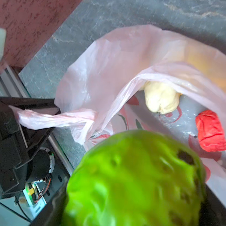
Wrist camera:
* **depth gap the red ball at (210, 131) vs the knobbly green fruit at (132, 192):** 21 cm.
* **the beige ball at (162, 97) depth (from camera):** 31 cm.
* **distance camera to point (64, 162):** 45 cm.
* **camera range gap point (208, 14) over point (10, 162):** 18 cm.
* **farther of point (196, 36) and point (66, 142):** Point (66, 142).
